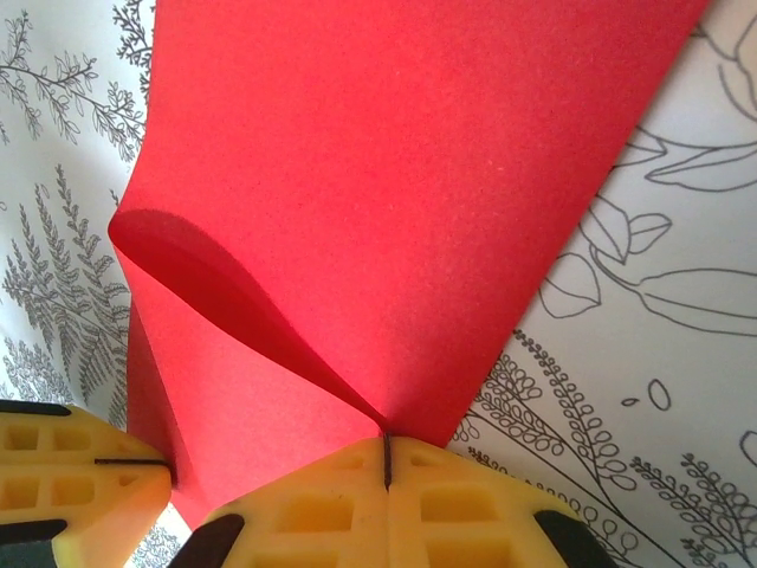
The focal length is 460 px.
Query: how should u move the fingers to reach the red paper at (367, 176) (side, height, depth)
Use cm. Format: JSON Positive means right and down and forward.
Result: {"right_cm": -0.4, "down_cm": -5.5, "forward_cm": 0.8}
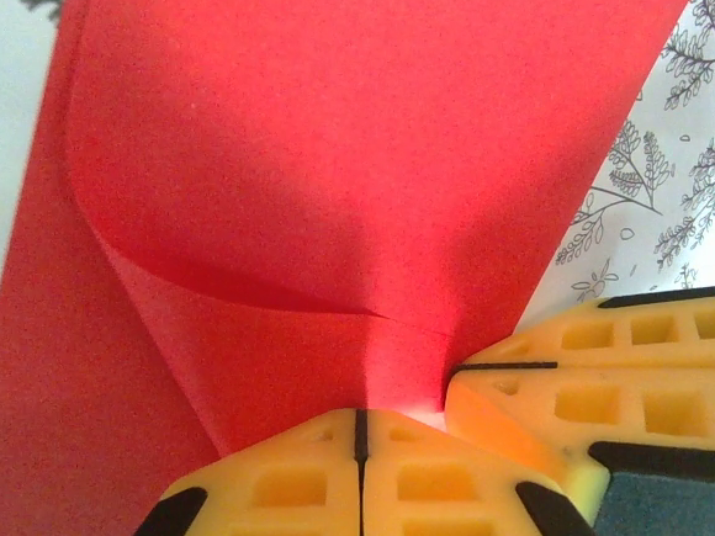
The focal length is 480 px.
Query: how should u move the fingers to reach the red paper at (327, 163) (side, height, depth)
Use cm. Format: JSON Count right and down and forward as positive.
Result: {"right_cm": -0.5, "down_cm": -5.3, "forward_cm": 0.0}
